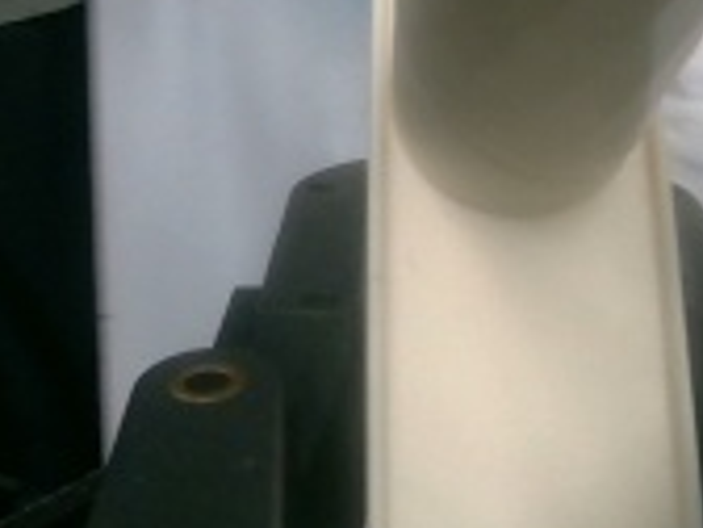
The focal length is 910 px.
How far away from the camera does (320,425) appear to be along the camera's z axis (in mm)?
77

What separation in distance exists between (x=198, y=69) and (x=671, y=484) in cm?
20.7

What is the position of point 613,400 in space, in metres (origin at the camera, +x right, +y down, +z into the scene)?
(0.022, 0.011, 0.076)

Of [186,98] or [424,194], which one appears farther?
[186,98]

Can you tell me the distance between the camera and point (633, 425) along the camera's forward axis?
75mm

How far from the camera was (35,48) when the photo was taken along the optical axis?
34.5cm

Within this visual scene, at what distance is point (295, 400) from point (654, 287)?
34 millimetres

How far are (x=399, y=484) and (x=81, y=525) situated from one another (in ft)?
0.081

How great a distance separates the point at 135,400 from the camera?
0.072 meters

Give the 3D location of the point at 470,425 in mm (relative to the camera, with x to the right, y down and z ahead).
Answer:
(10, 13, 76)

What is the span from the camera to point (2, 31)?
0.352m

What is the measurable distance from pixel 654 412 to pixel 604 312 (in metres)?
0.010

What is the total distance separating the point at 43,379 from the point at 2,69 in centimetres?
12.8

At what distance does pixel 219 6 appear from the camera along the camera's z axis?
266mm

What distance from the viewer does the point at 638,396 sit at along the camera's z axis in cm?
7.6

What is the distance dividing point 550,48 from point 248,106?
18.0 centimetres

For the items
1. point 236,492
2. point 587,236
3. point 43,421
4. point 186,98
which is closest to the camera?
point 236,492

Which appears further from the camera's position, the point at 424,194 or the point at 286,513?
the point at 424,194

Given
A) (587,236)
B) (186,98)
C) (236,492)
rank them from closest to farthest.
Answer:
(236,492) < (587,236) < (186,98)

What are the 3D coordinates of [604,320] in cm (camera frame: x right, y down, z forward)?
(2.3, 0.5, 8.0)

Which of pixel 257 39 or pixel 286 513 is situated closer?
pixel 286 513

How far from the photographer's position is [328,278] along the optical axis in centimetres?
8.7

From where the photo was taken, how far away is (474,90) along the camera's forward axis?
81 millimetres
